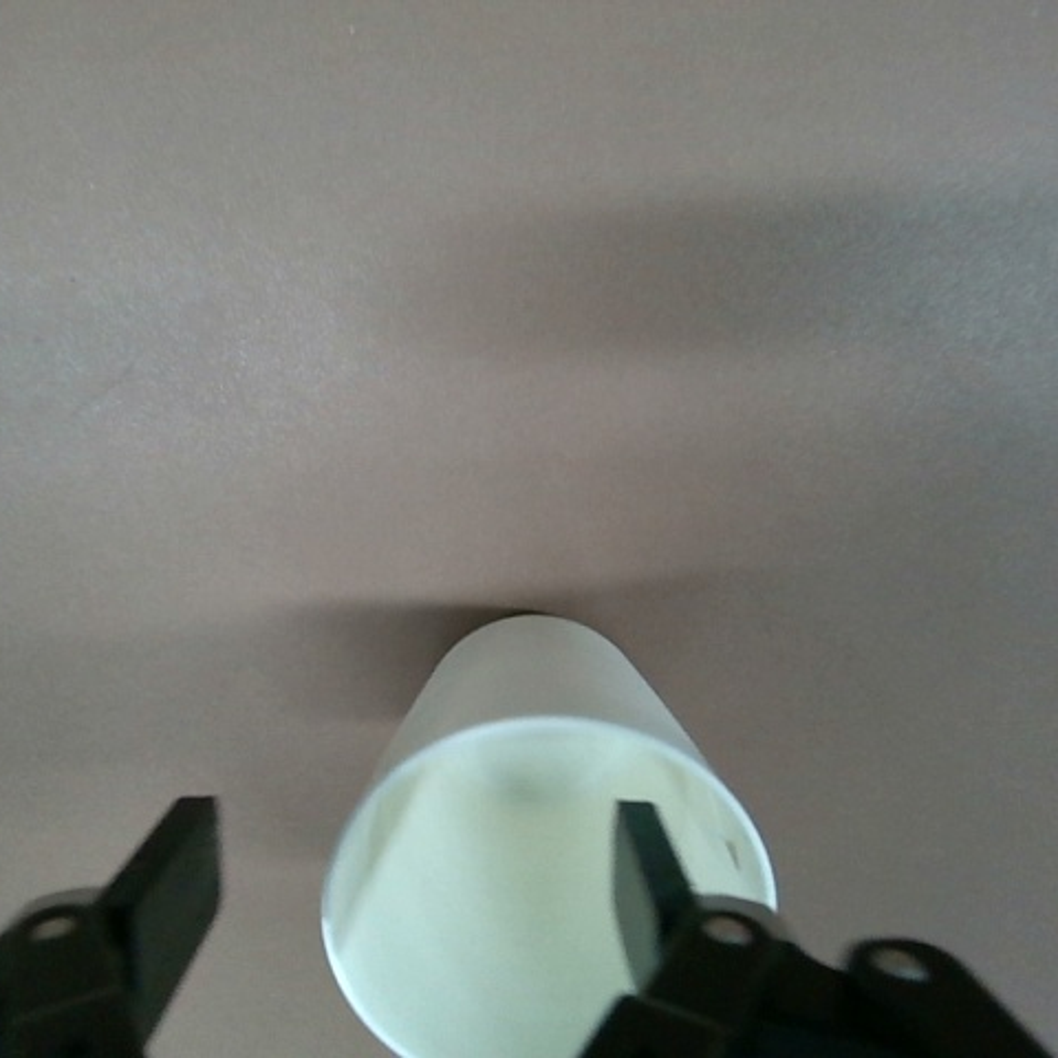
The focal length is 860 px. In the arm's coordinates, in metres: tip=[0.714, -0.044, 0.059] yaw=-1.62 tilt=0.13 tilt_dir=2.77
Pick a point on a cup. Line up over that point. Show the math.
Cup: pixel (472, 942)
Where the gripper would land: (438, 722)
Error right in the picture ≈ 0.011 m
Error up in the picture ≈ -0.023 m
Picture right, in the arm's axes = (cos(yaw), sin(yaw)) = (cos(-1.62), sin(-1.62)) = (-0.049, -0.999)
Picture up, in the arm's axes = (-sin(yaw), cos(yaw)) = (0.999, -0.049)
Move = error right × picture right + error up × picture up = 0.011 × (-0.049, -0.999) + (-0.023) × (0.999, -0.049) = (-0.024, -0.010) m
Goal = tip + move = (0.714, -0.044) + (-0.024, -0.010) = (0.690, -0.054) m
Distance to move = √((-0.024)² + (-0.010)²) = 0.026 m
Lined up before the move (within 0.02 m)? 0.026 ≥ 0.02, so no
